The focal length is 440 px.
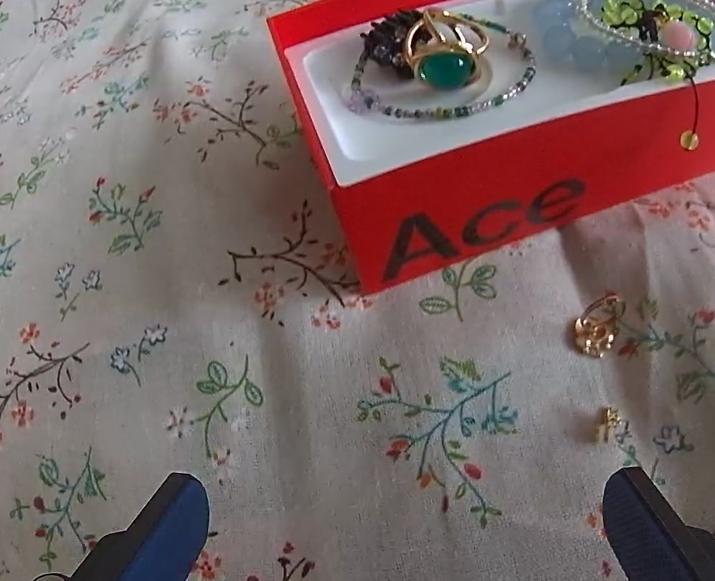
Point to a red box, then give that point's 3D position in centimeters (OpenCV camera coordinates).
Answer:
(566, 140), at (5.7, -4.3, 13.5)

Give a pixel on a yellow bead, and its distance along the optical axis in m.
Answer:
(688, 140), 0.136 m

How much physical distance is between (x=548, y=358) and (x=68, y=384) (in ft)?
0.545

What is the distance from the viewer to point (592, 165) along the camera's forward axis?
0.489 ft

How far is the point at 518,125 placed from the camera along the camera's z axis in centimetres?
12.7

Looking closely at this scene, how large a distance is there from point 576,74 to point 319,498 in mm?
153

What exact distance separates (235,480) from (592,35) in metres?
0.181

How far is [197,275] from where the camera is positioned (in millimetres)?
186

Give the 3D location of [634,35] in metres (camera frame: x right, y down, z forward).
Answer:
(0.091, -0.088, 0.146)

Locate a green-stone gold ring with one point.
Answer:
(444,68)

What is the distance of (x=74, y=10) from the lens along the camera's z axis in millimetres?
347

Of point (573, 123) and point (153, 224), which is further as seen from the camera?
point (153, 224)

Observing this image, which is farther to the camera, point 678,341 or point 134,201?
point 134,201

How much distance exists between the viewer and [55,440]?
0.160 m

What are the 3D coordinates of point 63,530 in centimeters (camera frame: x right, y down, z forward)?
(-10.0, 7.7, 14.3)

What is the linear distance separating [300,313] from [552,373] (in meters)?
0.082

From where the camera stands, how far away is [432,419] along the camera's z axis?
0.492 ft

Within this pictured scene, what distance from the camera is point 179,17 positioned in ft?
0.968

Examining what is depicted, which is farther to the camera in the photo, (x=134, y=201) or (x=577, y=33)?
(x=134, y=201)

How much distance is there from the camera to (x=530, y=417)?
14.7 centimetres
